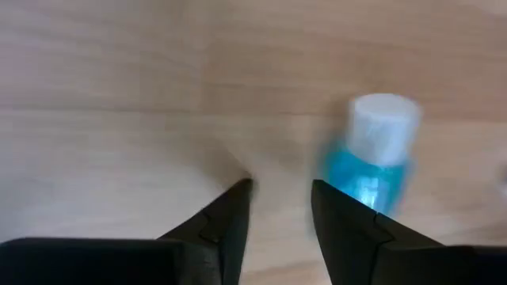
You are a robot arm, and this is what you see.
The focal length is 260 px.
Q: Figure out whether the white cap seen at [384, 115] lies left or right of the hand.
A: Right.
